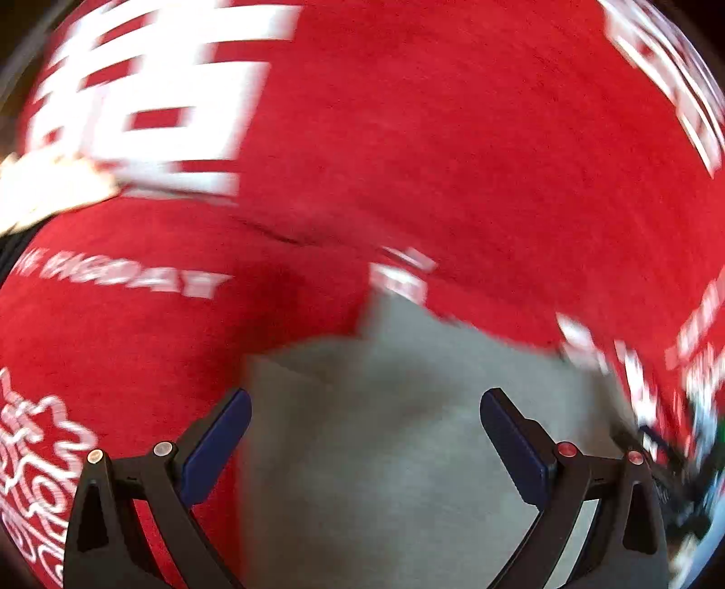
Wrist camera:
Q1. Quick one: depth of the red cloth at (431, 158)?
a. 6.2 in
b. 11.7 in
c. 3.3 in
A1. a.

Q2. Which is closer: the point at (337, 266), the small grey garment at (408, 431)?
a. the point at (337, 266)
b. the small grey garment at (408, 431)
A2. b.

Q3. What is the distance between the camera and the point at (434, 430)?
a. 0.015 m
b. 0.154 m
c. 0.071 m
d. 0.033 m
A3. b.

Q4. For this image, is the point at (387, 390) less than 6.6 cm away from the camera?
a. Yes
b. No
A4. b.

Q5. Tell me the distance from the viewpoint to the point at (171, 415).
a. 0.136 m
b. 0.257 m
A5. a.

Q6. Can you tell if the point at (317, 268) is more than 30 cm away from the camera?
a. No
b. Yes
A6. a.

